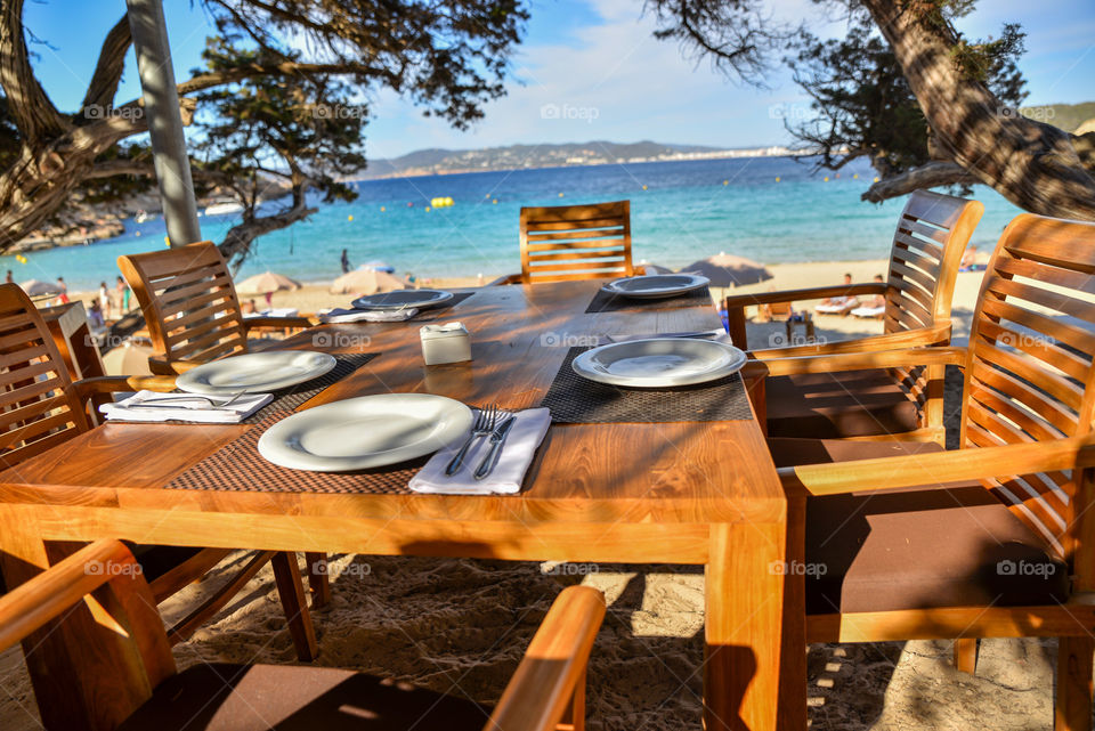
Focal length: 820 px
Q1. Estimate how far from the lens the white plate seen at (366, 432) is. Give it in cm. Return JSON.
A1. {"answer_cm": 112.8}

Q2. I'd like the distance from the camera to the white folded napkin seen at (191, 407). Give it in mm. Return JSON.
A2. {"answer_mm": 1264}

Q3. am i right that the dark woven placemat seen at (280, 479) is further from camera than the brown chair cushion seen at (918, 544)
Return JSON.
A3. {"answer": false}

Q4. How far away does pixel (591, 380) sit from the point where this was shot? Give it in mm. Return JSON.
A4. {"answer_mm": 1299}

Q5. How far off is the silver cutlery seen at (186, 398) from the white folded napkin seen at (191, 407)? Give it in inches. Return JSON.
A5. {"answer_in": 1.5}

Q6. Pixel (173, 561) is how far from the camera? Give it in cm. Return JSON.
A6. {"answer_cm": 137.7}

